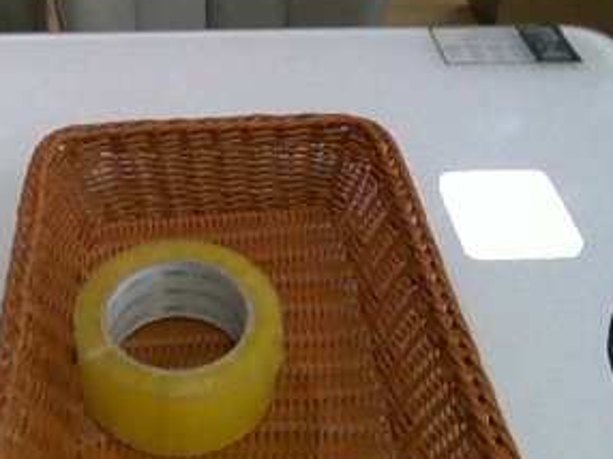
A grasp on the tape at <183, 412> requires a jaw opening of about 10.5 cm.
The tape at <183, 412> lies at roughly 41.7 cm from the camera.
